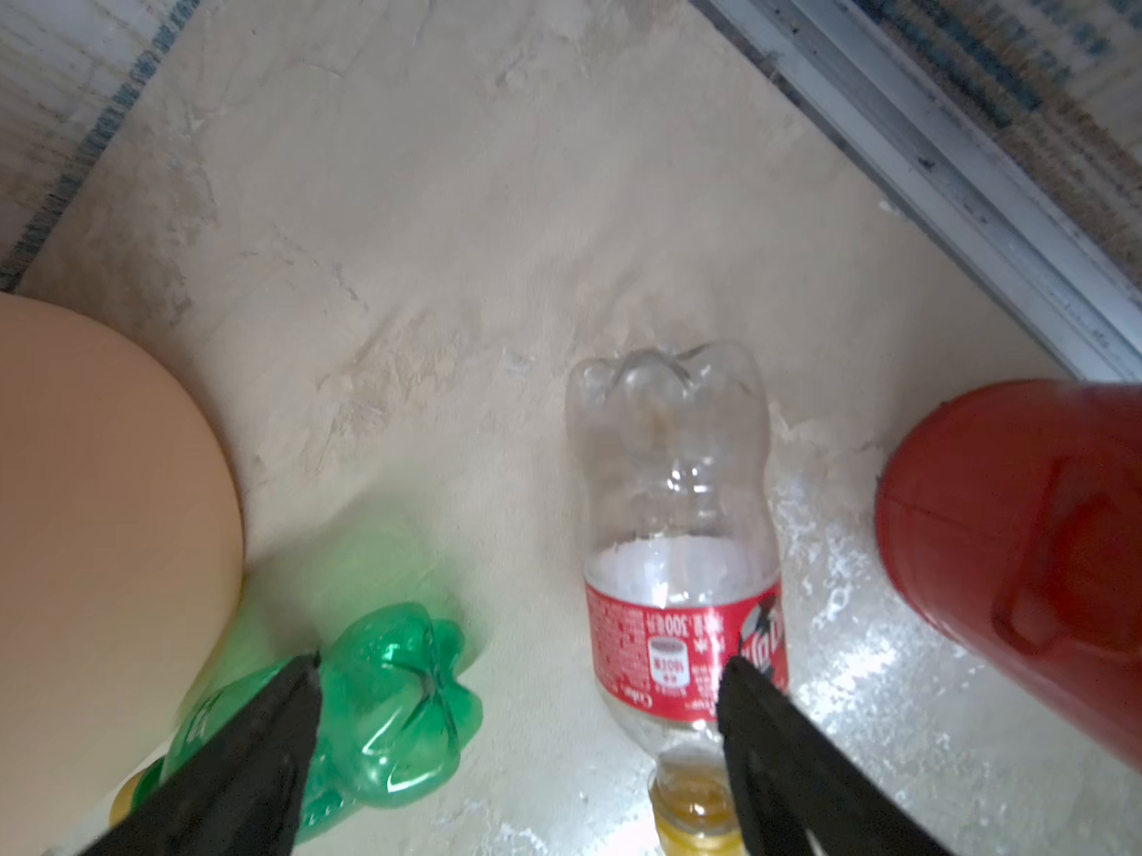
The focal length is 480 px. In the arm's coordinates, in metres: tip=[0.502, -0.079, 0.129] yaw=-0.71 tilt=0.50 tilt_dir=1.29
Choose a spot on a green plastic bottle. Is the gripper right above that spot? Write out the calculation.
Green plastic bottle: pixel (402, 717)
Spot straight below the gripper: (573, 547)
Gap right in the picture ≈ -0.052 m
Gap up in the picture ≈ -0.044 m
Picture right, in the arm's axes = (cos(yaw), sin(yaw)) = (cos(-0.71), sin(-0.71)) = (0.758, -0.652)
Picture up, in the arm's axes = (-sin(yaw), cos(yaw)) = (0.652, 0.758)
Move = gap right · picture right + gap up · picture up = -0.052 · (0.758, -0.652) + (-0.044) · (0.652, 0.758) = (-0.068, 0.001) m
Goal = tip + move = (0.502, -0.079) + (-0.068, 0.001) = (0.434, -0.078) m
Length of the move = √((-0.068)² + 0.001²) = 0.068 m
Lined up (within 0.02 m)? 0.068 ≥ 0.02, so no
